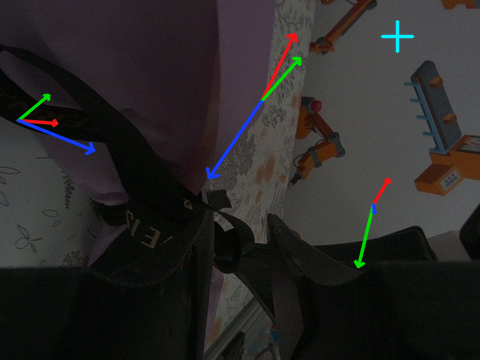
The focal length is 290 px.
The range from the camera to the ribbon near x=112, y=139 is 5.2 inches.
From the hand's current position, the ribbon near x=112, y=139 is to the left.
